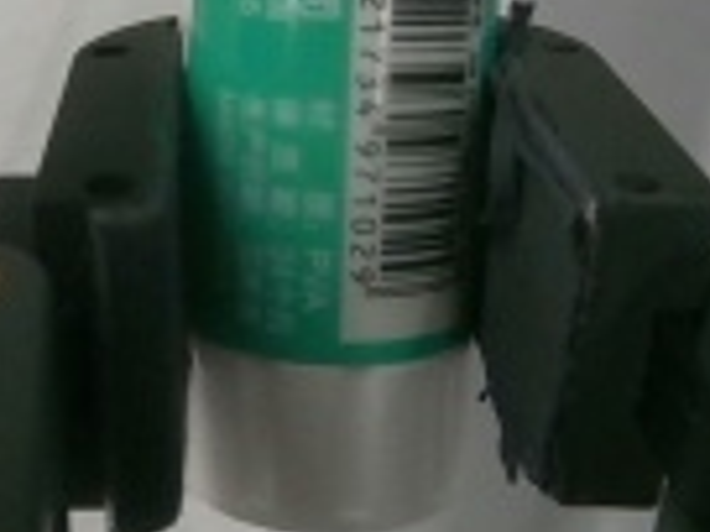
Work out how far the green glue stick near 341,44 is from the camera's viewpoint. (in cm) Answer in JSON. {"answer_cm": 8}
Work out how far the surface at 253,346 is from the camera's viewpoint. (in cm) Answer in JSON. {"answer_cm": 8}
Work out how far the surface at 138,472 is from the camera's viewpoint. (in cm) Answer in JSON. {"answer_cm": 7}
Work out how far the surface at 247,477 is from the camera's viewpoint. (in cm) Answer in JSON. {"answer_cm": 9}
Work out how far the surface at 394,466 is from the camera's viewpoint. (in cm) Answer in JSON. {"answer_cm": 9}
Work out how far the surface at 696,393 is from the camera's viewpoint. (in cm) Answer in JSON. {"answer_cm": 7}
